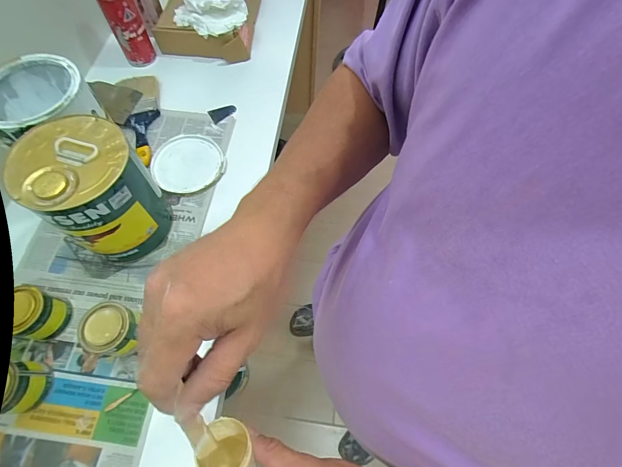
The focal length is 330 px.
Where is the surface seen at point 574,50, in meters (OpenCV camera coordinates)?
(0.111, -0.077, 0.138)

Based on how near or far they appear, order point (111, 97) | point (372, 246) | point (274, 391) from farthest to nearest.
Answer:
point (274, 391) > point (111, 97) > point (372, 246)

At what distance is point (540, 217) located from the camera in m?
0.16

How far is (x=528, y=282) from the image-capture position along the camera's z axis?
0.560 ft

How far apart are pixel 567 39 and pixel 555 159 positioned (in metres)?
0.05

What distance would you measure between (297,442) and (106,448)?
2.597 ft

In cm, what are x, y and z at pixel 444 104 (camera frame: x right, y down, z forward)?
(8.2, -8.0, 20.1)

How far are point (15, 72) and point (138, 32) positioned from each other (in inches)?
11.22

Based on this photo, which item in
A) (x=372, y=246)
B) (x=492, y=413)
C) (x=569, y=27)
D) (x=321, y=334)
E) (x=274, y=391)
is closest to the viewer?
(x=569, y=27)

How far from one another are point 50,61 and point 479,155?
0.66 meters

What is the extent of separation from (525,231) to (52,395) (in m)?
0.64

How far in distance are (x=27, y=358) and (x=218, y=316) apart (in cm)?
52.4

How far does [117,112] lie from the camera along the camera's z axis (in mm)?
685

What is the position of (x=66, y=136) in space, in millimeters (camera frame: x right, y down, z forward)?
(-347, -137, 449)

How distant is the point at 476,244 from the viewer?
0.19 m

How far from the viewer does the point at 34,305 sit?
0.48 meters

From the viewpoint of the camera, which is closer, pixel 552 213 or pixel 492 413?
pixel 552 213

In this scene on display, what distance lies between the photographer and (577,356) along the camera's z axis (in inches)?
6.07

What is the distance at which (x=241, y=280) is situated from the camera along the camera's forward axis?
20.4 cm

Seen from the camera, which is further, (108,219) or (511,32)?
(108,219)

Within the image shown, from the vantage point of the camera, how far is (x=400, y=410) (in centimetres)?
25.2

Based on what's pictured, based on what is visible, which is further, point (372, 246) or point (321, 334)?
point (321, 334)

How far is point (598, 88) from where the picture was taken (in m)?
0.13
